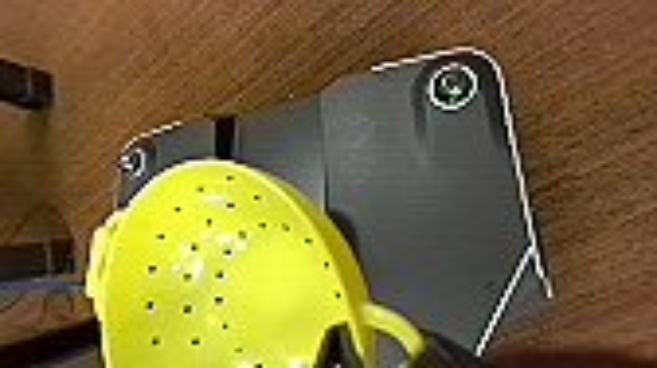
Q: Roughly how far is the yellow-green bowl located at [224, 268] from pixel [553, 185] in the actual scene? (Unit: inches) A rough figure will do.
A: That's roughly 24 in.
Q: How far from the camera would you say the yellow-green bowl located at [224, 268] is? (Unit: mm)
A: That's 169 mm.
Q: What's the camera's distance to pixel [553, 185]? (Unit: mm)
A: The depth is 605 mm.
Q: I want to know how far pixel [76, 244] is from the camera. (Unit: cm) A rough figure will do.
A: Its depth is about 109 cm.
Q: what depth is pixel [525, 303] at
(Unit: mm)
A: Pixel [525, 303] sits about 378 mm away.
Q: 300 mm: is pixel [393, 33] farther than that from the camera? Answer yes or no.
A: yes
